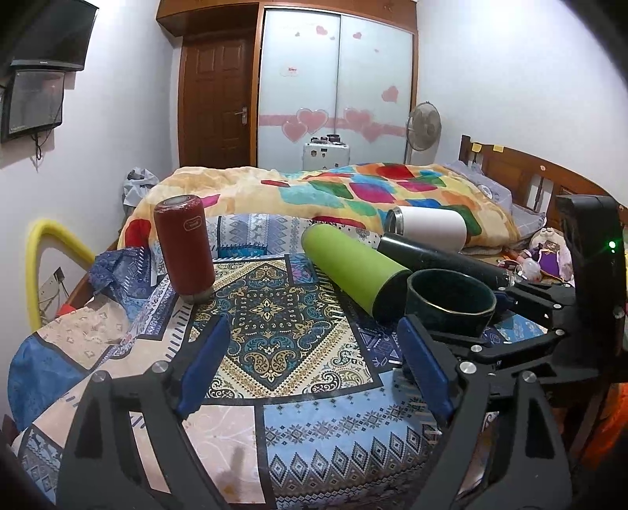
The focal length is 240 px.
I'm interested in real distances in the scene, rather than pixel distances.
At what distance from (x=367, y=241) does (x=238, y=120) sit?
2.364 metres

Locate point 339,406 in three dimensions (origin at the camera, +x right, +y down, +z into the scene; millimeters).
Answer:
(19, 122, 163)

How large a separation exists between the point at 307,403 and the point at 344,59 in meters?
2.395

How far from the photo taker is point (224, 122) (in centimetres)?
223.9

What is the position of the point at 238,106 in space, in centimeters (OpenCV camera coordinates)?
(-82.6, -158.9, 217.7)

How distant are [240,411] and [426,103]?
2103 mm

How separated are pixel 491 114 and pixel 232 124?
244.1cm

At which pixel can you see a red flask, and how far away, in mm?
(184, 251), 231 mm

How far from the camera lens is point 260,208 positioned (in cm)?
57.1

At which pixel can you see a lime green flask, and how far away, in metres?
[353, 266], 0.264 metres

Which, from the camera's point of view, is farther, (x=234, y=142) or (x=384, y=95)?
(x=234, y=142)

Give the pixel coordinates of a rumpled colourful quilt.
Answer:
[334, 192]

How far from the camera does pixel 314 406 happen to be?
16.4 centimetres

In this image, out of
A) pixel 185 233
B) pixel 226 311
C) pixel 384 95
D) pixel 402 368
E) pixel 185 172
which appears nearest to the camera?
pixel 402 368

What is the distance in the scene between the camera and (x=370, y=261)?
0.842ft

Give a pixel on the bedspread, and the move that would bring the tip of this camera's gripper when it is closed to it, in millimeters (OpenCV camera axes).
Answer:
[274,313], offset (-45, 34, 135)

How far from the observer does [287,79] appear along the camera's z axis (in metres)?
1.692

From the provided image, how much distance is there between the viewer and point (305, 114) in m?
1.879

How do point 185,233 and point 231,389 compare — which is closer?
point 231,389

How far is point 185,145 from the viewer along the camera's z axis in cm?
226.2

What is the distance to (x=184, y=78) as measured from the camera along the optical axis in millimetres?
1855
